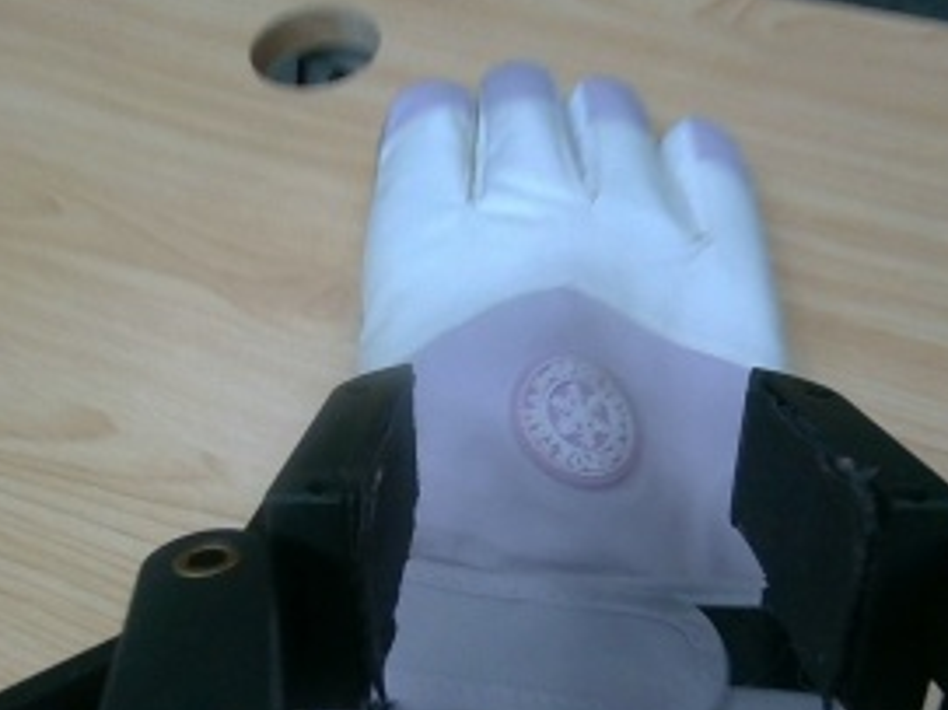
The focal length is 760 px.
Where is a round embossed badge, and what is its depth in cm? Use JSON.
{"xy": [571, 410], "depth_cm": 16.0}
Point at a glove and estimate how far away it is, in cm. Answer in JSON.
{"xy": [571, 295], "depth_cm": 17.5}
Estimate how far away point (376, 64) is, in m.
0.283
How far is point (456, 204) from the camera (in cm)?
19.4
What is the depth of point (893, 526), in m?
0.069
